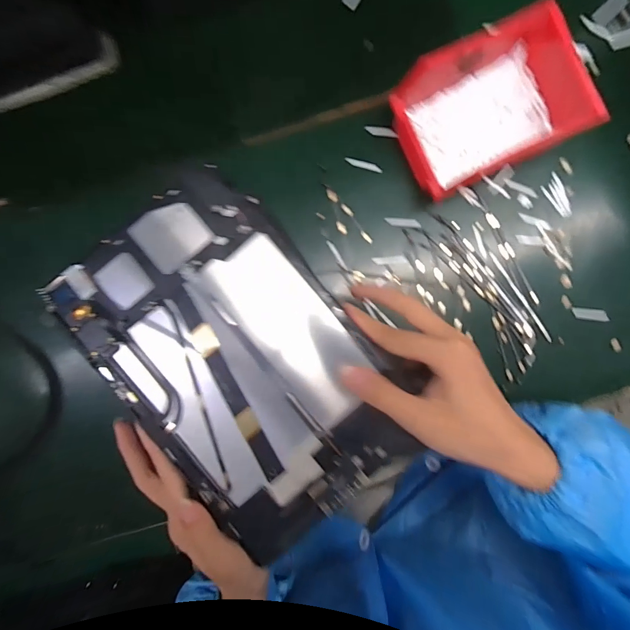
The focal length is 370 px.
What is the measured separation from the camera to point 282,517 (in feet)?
0.82

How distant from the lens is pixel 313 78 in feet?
1.29

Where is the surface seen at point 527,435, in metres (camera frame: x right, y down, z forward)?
(0.137, 0.078, 0.242)

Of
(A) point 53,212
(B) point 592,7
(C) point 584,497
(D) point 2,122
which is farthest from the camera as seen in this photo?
(A) point 53,212

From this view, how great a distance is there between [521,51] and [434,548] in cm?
47.6

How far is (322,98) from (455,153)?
0.15 meters

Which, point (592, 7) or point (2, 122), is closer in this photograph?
point (592, 7)

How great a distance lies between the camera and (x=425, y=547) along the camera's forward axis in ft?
1.20

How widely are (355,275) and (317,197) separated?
0.09 metres

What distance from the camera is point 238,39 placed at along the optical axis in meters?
0.35

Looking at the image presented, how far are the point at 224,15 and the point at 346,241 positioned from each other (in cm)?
23.3

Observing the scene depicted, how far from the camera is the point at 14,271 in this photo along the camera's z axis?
1.664 ft

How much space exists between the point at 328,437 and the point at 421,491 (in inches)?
10.72

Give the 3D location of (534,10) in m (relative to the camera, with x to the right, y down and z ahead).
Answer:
(0.182, -0.251, 0.310)

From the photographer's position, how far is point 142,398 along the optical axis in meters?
0.25

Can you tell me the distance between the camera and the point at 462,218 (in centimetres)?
38.1

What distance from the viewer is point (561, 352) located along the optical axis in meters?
0.38

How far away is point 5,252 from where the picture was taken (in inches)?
19.42

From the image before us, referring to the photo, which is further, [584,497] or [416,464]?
[416,464]

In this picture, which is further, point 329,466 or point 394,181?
point 394,181

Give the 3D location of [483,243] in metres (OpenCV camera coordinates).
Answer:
(0.170, -0.073, 0.380)

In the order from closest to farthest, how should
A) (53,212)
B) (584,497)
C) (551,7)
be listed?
(584,497) < (551,7) < (53,212)

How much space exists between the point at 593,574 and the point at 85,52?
66.8 cm
